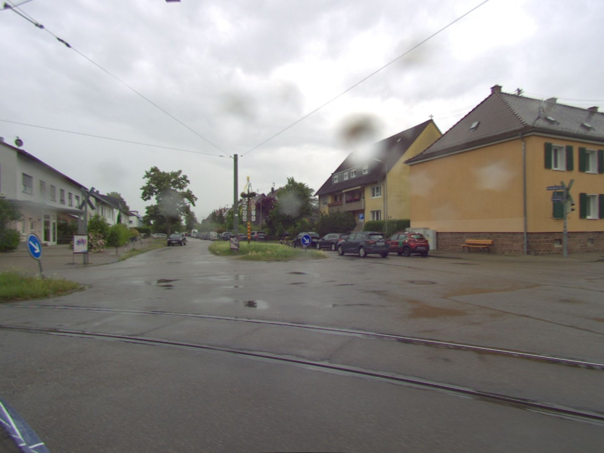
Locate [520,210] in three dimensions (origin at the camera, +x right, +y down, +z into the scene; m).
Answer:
(12.38, -0.89, 21.26)

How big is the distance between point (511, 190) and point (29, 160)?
108 feet

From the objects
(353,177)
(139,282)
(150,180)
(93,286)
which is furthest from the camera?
(150,180)

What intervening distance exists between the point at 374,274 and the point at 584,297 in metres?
5.93

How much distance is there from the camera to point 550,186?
19339 millimetres

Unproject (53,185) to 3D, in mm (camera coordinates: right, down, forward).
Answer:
(-23495, -3770, 35828)

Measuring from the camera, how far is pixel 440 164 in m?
26.8

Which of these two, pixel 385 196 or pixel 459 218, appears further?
pixel 385 196

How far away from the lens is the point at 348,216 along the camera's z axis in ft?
137

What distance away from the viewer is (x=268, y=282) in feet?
35.3

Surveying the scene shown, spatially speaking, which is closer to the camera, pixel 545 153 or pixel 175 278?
pixel 175 278

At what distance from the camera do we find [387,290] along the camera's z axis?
9022 millimetres

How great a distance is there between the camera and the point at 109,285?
10.7 m

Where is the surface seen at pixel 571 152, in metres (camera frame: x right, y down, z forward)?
(15.68, -4.16, 21.78)

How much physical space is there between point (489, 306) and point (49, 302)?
22585 mm

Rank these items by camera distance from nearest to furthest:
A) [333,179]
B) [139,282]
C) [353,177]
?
1. [139,282]
2. [353,177]
3. [333,179]

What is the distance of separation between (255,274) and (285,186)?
140 feet

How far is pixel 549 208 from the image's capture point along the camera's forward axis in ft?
69.1

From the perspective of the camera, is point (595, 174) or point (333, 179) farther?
point (333, 179)

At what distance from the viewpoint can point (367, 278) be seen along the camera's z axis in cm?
1186

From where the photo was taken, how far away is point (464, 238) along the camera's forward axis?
2504 cm

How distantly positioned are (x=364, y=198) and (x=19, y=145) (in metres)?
33.1

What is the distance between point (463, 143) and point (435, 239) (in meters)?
6.76
